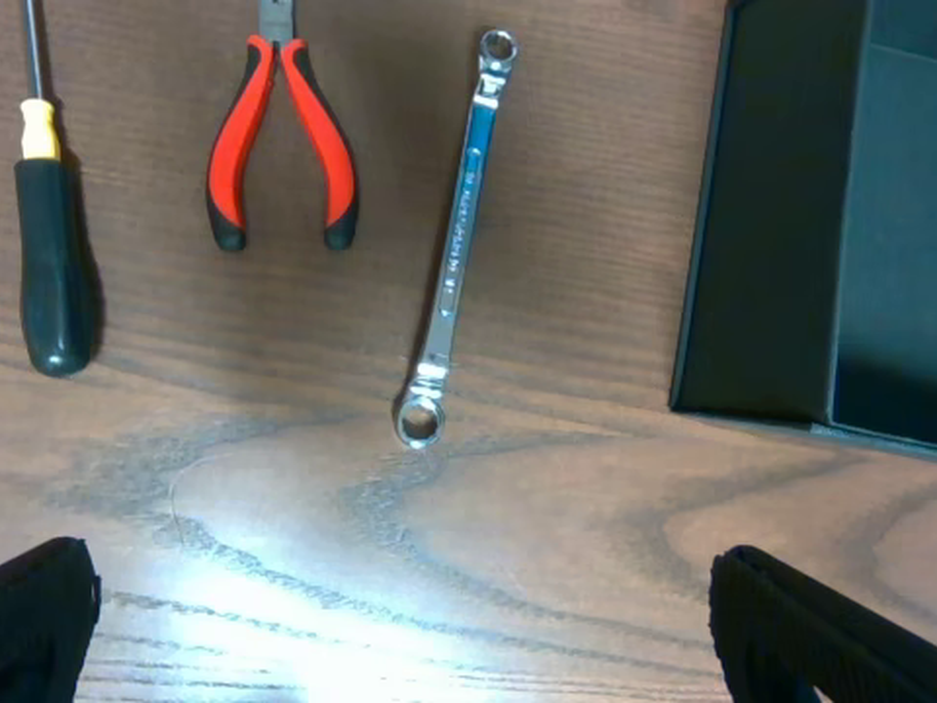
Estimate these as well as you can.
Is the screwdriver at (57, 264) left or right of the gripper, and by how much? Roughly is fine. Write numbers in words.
Left twelve centimetres.

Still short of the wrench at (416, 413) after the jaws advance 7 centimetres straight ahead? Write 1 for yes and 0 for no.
1

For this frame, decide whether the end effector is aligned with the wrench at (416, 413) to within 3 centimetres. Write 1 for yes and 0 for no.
0

